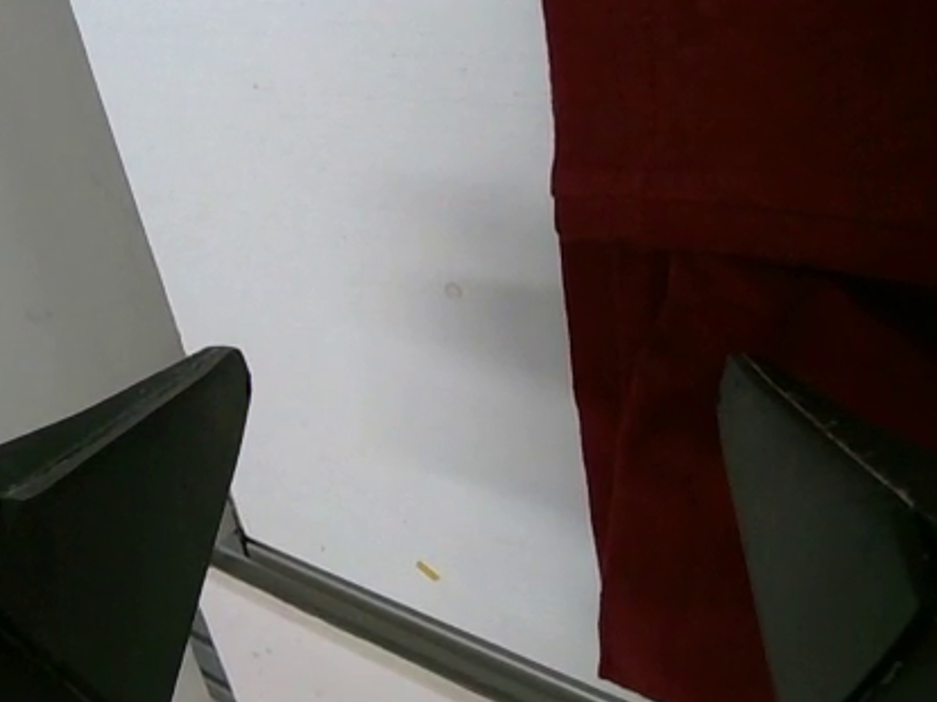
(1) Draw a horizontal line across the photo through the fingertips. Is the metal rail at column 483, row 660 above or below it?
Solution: below
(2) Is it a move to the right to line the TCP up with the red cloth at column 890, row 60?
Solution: yep
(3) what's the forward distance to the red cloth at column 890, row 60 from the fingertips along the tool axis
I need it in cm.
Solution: 2.7 centimeters
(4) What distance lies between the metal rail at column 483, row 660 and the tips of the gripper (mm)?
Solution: 173 millimeters
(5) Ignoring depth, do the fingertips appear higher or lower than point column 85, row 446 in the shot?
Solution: higher
